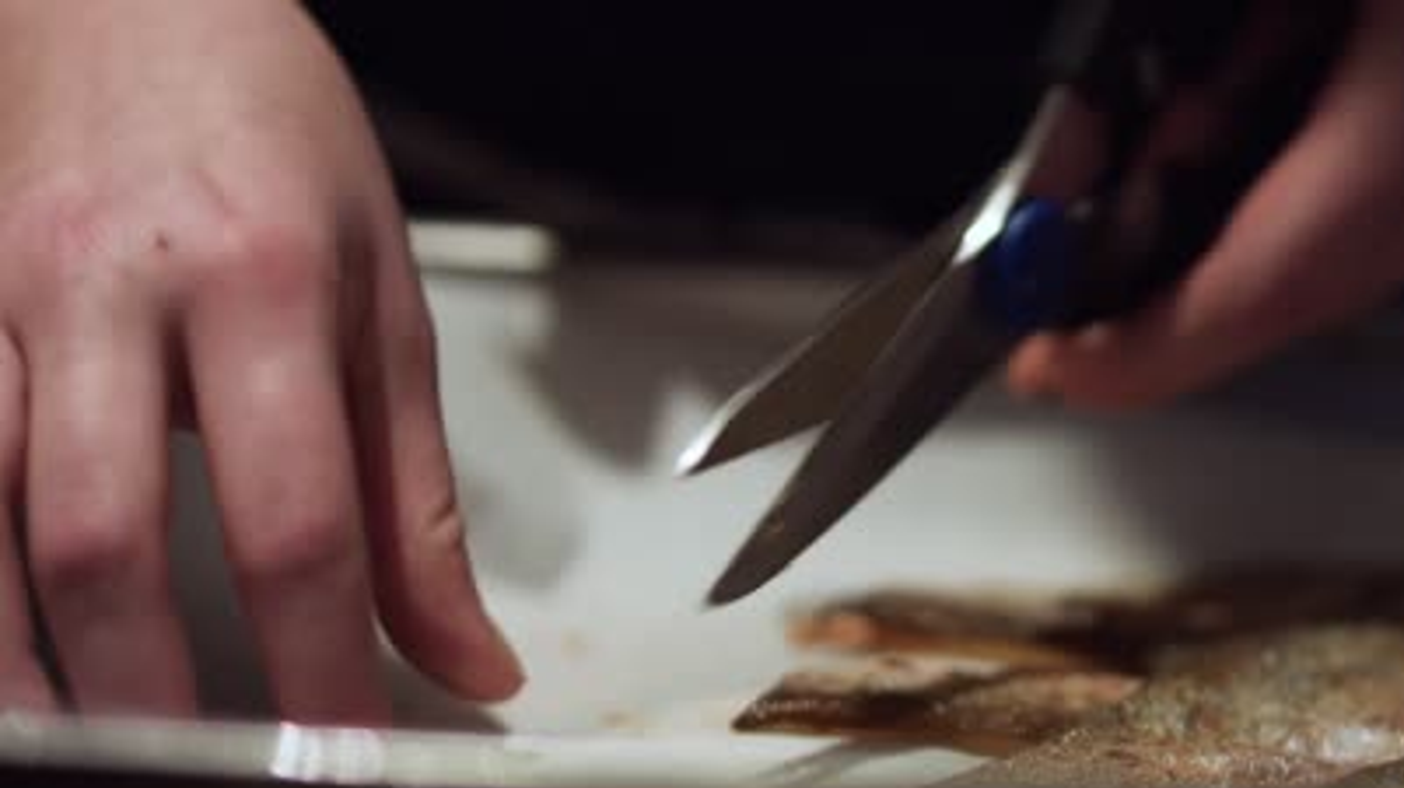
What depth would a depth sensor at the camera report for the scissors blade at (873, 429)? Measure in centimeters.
around 49.5 centimeters
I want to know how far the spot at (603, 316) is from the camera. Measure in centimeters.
around 62.5 centimeters
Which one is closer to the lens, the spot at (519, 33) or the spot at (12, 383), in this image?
the spot at (12, 383)
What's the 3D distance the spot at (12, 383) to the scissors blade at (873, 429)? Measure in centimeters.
around 14.0 centimeters
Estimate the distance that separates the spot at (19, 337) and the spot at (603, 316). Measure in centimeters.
around 19.9 centimeters
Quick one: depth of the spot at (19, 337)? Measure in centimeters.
around 44.0 centimeters
